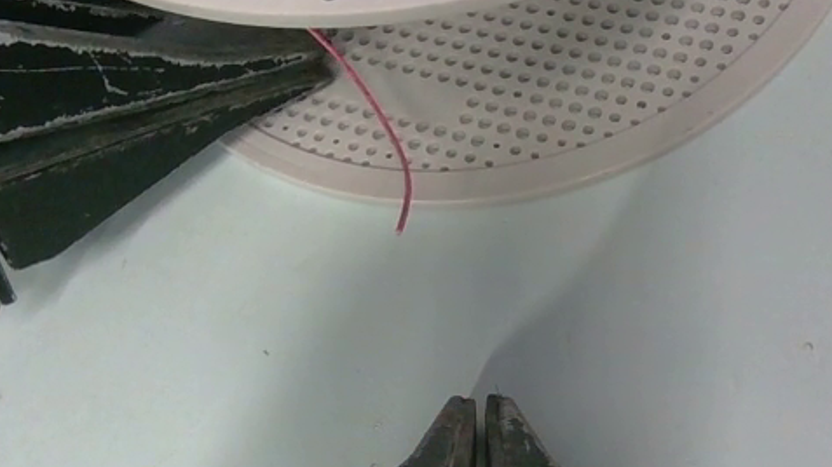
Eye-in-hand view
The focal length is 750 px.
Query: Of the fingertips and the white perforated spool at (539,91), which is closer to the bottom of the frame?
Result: The fingertips are nearer the bottom of the frame than the white perforated spool at (539,91).
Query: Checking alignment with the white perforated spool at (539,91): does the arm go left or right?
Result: Confirmed: right.
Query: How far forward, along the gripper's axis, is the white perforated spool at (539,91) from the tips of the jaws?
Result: Roughly 7.0cm ahead of the tips.
